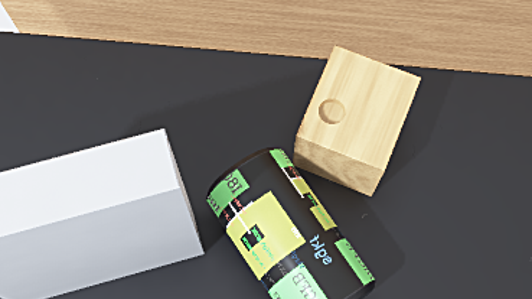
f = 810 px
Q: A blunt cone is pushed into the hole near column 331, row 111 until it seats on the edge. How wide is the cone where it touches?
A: 0.7 in
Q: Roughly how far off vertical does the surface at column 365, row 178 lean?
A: 0°
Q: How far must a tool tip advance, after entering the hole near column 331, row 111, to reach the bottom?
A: 0.3 in
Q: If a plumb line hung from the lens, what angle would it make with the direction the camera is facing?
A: 18°
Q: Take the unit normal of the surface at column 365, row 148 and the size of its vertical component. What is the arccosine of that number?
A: 0°
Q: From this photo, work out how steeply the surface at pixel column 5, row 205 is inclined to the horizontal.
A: 0°
